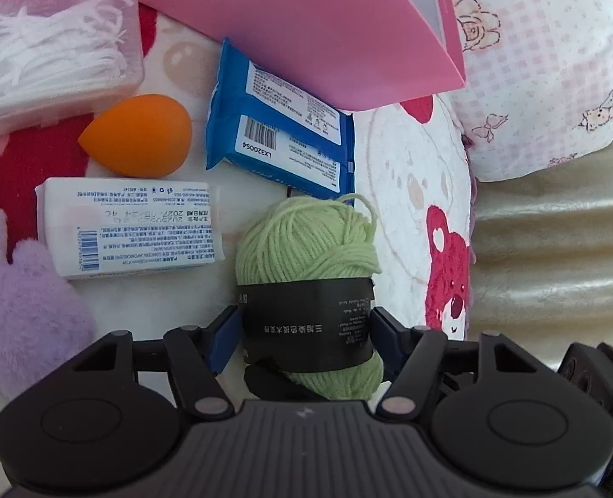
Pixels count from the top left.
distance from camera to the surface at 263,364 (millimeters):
142
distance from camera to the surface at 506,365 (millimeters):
76
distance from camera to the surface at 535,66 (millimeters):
327
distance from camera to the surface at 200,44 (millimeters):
159
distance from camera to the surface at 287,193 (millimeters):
212
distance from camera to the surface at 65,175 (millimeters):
111
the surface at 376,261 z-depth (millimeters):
154
